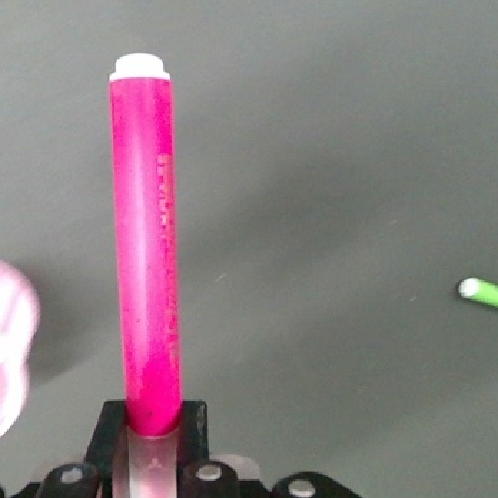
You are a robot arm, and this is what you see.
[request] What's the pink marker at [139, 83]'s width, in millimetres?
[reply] About 14 mm.
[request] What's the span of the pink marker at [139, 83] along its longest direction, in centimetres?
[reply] I'd put the pink marker at [139, 83] at 9.7 cm.
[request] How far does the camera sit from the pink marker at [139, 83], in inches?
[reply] About 5.1 in from the camera.
